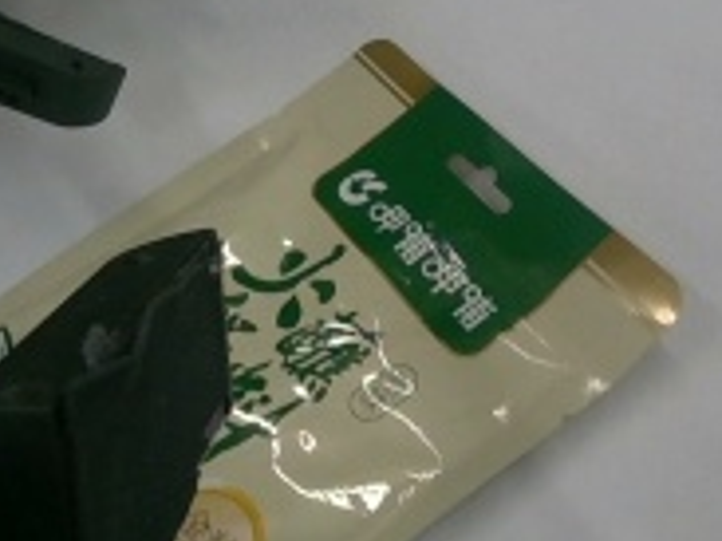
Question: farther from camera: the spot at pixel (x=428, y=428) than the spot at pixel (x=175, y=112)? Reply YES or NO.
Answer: NO

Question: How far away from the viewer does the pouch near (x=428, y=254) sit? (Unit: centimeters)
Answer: 21.7 cm

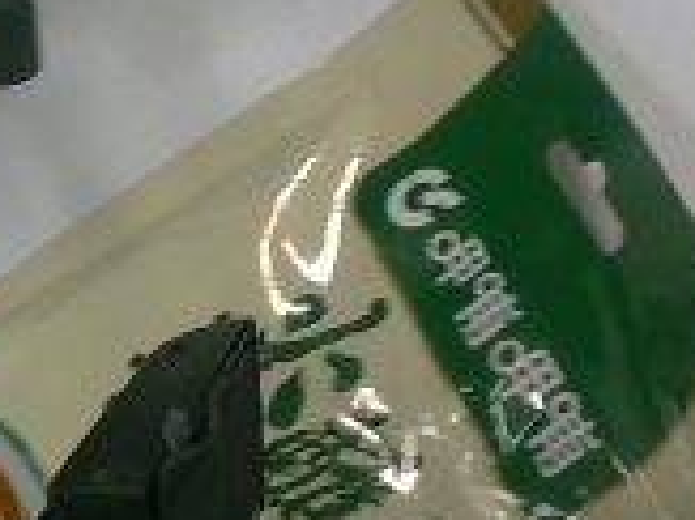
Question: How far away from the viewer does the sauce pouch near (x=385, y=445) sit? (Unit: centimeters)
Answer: 13.9 cm

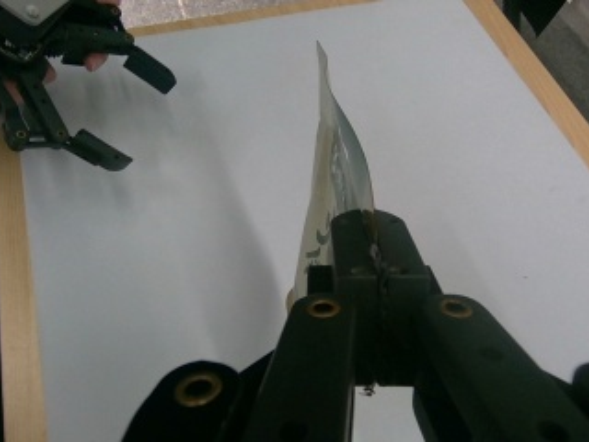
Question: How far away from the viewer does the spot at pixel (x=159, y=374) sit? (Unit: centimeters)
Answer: 28.9 cm

